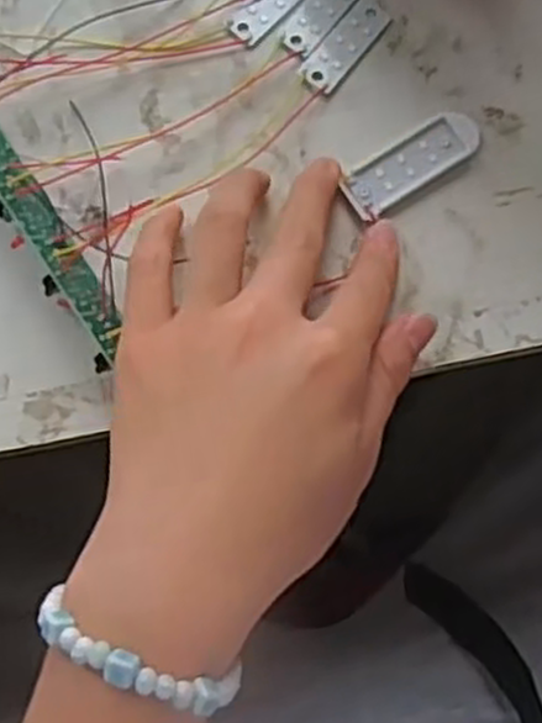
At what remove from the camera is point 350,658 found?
52.6 centimetres

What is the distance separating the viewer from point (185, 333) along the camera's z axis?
31.5 centimetres

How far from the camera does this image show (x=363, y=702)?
512 mm

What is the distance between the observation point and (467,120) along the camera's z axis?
0.37 metres

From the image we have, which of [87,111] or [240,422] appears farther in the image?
[87,111]

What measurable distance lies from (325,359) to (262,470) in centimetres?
3.8

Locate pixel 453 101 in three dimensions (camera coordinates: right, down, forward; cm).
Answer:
(7.3, -10.4, 38.2)

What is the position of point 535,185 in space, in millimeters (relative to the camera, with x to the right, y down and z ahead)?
(103, -68, 375)

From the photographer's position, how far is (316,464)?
0.30 meters

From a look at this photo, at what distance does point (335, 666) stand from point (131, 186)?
0.28 m

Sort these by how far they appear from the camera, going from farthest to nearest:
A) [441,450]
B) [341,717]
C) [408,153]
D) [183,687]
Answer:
[441,450] > [341,717] > [408,153] > [183,687]

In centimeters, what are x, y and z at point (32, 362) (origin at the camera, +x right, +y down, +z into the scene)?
(-9.0, 0.0, 36.5)

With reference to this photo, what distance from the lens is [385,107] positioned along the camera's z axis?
38.1cm

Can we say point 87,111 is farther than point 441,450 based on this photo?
No

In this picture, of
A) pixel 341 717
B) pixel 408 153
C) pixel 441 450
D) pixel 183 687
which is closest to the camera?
pixel 183 687

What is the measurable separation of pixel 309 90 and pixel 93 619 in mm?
215

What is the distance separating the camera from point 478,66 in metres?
0.38

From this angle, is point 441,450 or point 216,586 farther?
point 441,450

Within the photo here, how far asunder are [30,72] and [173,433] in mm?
170

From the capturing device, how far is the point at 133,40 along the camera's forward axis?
0.39 metres

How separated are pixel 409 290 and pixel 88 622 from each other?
167 mm

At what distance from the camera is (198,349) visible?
308 millimetres
